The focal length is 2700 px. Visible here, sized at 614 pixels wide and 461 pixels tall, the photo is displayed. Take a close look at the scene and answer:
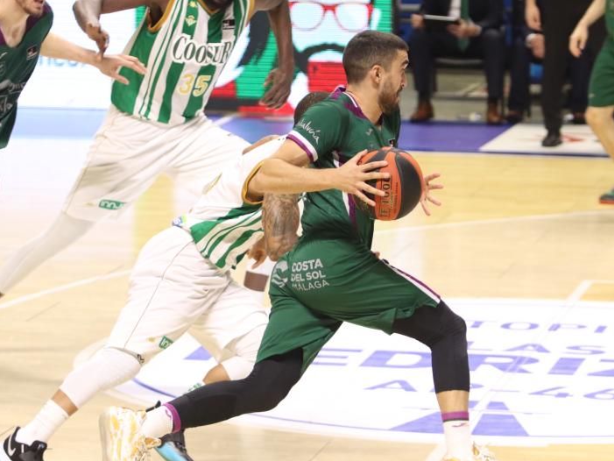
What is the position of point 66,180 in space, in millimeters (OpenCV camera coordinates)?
(-1756, -367, 19713)

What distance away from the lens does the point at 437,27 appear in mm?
24503

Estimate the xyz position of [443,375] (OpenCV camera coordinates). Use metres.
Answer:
(0.42, 0.45, 8.39)

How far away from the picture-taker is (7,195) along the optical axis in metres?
18.8

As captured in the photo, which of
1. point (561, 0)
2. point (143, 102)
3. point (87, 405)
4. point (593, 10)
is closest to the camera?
point (87, 405)

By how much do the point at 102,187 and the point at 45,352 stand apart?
2.73ft

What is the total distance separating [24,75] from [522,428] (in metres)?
2.40

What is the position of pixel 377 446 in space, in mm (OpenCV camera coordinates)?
(255, 776, 9719)

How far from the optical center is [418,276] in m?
14.6

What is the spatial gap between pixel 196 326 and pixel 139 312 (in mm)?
653

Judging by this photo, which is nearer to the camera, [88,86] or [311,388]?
[311,388]

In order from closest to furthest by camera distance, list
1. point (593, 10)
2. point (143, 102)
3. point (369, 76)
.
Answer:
point (369, 76) → point (143, 102) → point (593, 10)

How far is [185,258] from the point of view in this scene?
9.20 meters

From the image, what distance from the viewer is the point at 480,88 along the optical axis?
2862 cm

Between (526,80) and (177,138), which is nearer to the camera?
(177,138)

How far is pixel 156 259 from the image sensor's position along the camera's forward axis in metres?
9.21

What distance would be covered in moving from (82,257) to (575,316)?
3.56 meters

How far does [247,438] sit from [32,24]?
1.85 meters

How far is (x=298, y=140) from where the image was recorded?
8.11m

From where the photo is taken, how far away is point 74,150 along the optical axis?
21669 millimetres

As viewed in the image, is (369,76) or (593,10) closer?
(369,76)

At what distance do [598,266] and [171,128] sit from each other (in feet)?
11.3

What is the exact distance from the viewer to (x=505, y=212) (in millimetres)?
17807
